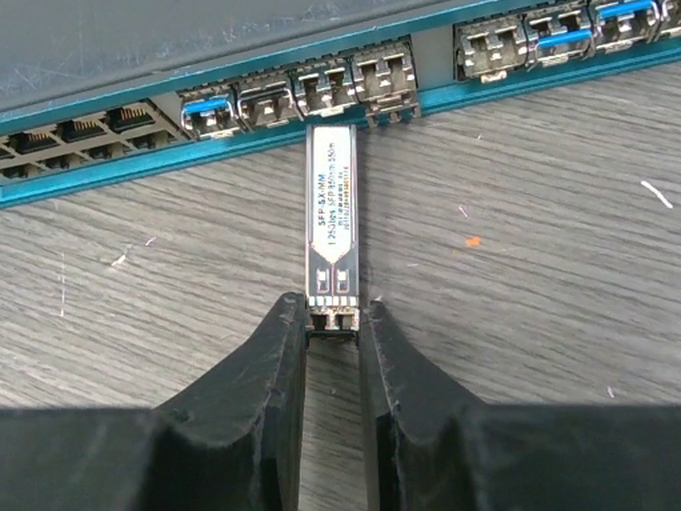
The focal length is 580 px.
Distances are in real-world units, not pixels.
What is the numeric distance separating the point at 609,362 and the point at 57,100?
145 mm

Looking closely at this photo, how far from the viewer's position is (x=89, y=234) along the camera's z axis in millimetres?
174

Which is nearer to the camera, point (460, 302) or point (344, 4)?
point (344, 4)

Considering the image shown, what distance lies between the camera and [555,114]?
0.506 ft

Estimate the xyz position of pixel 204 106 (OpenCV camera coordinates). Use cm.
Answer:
(-3.2, -3.5, 13.5)

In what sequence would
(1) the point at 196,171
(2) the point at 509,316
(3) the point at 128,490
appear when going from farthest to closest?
(1) the point at 196,171 > (2) the point at 509,316 > (3) the point at 128,490

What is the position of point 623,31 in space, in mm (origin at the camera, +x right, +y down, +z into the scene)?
(62, -49, 124)

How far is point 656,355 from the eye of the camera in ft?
0.45

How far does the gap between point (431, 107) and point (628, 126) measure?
0.170 ft

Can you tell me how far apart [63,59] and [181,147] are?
1.55 inches

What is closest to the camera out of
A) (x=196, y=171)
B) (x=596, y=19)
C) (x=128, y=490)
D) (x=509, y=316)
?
(x=128, y=490)

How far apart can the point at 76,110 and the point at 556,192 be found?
12.1cm

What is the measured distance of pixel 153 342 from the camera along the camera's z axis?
16.3 cm

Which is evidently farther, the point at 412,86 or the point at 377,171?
the point at 377,171

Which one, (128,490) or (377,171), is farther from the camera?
(377,171)

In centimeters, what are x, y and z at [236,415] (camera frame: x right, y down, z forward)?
(-1.4, 2.1, 7.7)

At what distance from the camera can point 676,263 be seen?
14.1 centimetres

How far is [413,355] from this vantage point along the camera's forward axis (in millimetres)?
104

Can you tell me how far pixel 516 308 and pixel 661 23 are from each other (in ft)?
0.24

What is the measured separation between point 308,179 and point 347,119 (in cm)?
2.2

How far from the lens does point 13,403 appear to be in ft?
0.55

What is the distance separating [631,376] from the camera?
0.451 feet

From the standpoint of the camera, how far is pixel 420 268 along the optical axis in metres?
0.15
